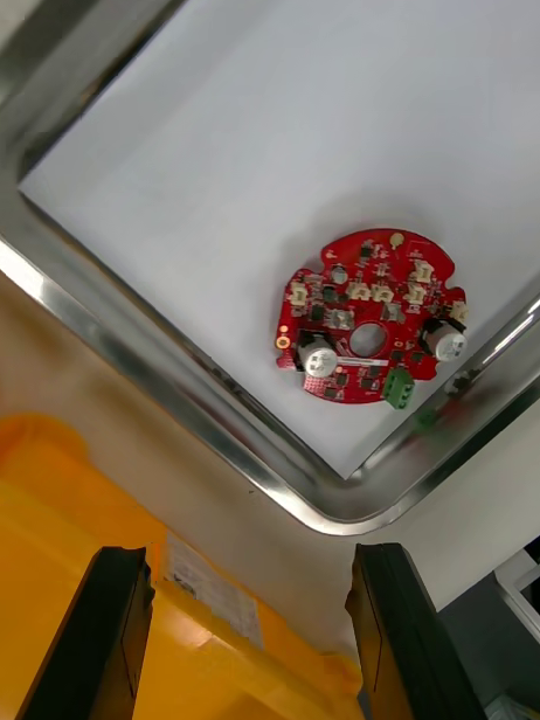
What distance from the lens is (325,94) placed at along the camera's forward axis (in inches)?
7.53

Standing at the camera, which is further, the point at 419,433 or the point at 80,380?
the point at 419,433

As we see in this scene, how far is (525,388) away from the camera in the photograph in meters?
0.225

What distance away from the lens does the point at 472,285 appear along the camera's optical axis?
0.768 ft

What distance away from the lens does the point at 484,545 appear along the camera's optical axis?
0.305 metres

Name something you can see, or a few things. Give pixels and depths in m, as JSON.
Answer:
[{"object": "board", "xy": [371, 319], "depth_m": 0.219}]

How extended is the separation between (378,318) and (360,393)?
42 millimetres

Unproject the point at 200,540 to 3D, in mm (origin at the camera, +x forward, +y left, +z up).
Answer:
(263, 40, -103)

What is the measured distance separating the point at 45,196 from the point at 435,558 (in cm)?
30.3

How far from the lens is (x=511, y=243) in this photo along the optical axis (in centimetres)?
23.0

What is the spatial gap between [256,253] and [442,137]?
0.326 ft

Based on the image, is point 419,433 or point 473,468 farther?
point 473,468

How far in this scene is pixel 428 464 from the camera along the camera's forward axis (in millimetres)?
234

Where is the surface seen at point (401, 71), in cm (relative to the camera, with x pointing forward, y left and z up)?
(19.3, -5.7, 12.4)

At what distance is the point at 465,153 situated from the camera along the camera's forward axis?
0.690ft

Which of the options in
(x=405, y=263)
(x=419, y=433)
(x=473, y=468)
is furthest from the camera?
(x=473, y=468)

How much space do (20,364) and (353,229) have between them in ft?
0.551

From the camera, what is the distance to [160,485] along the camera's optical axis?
246mm
